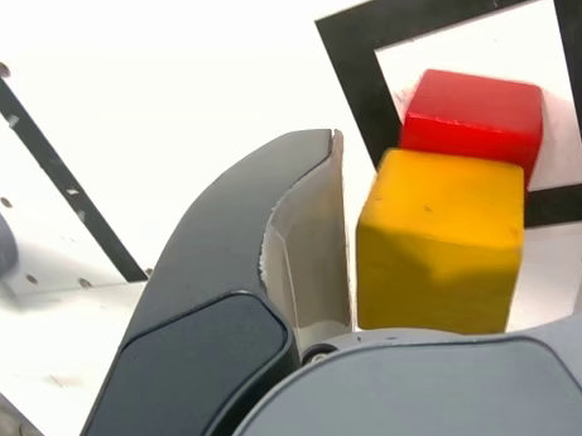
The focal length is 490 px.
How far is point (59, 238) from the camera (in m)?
0.308
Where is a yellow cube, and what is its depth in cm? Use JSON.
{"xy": [439, 245], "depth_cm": 11.7}
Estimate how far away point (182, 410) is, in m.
0.060
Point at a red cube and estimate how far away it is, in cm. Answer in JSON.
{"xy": [475, 118], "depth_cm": 14.7}
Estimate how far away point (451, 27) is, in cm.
16.8
